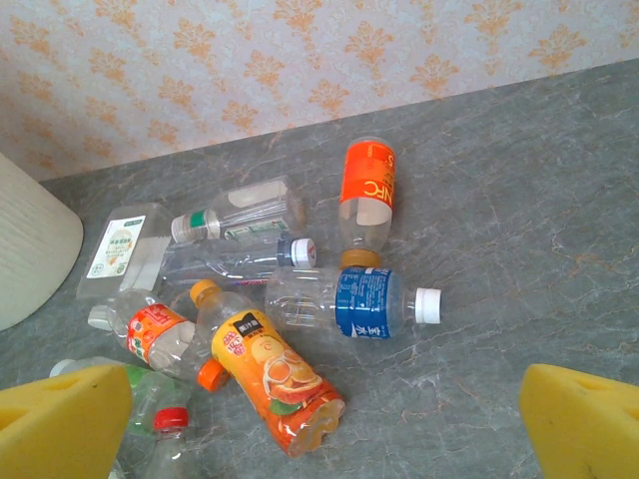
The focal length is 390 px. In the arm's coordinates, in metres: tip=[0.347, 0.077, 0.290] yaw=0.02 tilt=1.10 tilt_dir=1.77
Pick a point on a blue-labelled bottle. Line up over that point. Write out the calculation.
Blue-labelled bottle: pixel (364, 302)
Where the gripper would land: (437, 471)
Error right in the image: about -0.036 m
Error up in the image: about 0.122 m
Image right, in the arm's axes = (cos(yaw), sin(yaw)) = (cos(0.02), sin(0.02)) = (1.000, 0.020)
Image up, in the arm's axes = (-sin(yaw), cos(yaw)) = (-0.020, 1.000)
Move = error right * image right + error up * image up = -0.036 * (1.000, 0.020) + 0.122 * (-0.020, 1.000) = (-0.038, 0.121) m
New position = tip + move = (0.347, 0.077) + (-0.038, 0.121) = (0.309, 0.198) m
Distance to move = sqrt((-0.038)^2 + 0.121^2) = 0.127 m
Lined up before moving (within 0.02 m)? 0.127 >= 0.02, so no
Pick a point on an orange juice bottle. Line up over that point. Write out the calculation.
Orange juice bottle: pixel (270, 369)
Where the gripper would land: (437, 471)
Error right in the image: about -0.122 m
Error up in the image: about 0.073 m
Image right, in the arm's axes = (cos(yaw), sin(yaw)) = (cos(0.02), sin(0.02)) = (1.000, 0.020)
Image up, in the arm's axes = (-sin(yaw), cos(yaw)) = (-0.020, 1.000)
Move = error right * image right + error up * image up = -0.122 * (1.000, 0.020) + 0.073 * (-0.020, 1.000) = (-0.123, 0.071) m
New position = tip + move = (0.347, 0.077) + (-0.123, 0.071) = (0.224, 0.148) m
Distance to move = sqrt((-0.123)^2 + 0.071^2) = 0.142 m
Lined up before moving (within 0.02 m)? 0.142 >= 0.02, so no
